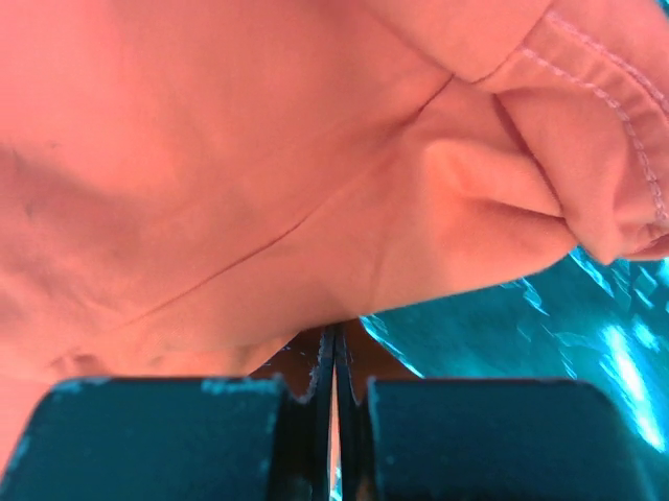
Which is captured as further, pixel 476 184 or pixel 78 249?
pixel 78 249

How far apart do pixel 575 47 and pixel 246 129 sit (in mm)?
100

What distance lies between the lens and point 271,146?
14.1cm

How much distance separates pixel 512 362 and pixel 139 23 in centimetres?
18.4

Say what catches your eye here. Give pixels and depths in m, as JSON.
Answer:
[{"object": "cloth", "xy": [260, 177], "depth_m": 0.147}]

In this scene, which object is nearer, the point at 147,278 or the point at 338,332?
the point at 338,332

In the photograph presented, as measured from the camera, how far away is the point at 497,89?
122mm

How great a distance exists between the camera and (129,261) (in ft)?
0.551

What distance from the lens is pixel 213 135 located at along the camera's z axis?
0.460 ft

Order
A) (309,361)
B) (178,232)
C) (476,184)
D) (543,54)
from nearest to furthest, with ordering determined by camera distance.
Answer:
(309,361) < (543,54) < (476,184) < (178,232)

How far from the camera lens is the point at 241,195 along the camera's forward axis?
150mm

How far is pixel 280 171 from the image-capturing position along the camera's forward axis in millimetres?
145

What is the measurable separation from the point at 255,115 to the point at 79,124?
0.066 m

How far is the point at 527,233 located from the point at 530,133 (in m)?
0.031

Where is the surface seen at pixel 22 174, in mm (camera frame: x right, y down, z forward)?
(-121, -31, 155)

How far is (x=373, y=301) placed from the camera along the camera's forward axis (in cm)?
15.5

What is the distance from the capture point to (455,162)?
0.430 ft

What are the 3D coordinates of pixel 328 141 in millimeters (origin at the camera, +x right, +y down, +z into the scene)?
(-3, -39, 139)
